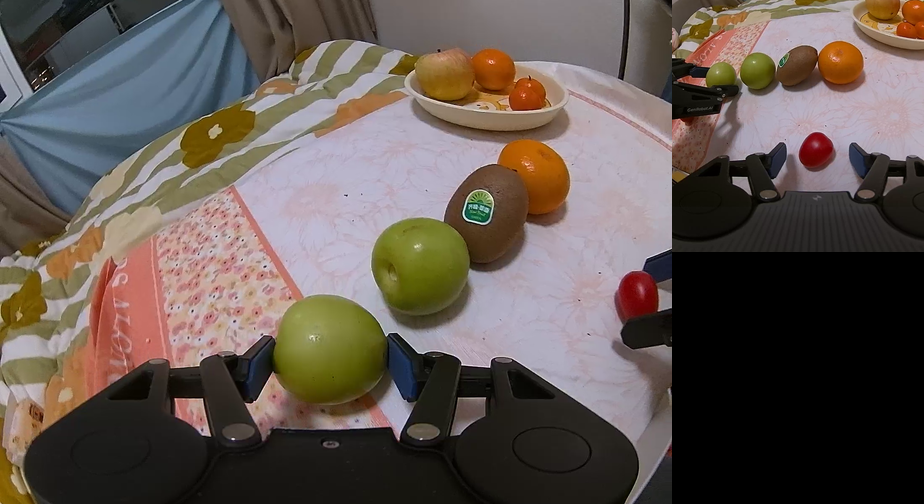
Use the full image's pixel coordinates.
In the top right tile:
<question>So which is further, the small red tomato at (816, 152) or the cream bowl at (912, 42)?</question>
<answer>The cream bowl</answer>
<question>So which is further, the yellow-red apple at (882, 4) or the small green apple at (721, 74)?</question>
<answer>The yellow-red apple</answer>
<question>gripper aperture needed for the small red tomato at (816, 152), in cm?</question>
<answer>Roughly 3.6 centimetres</answer>
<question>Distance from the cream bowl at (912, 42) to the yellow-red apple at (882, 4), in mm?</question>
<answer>Roughly 113 millimetres</answer>
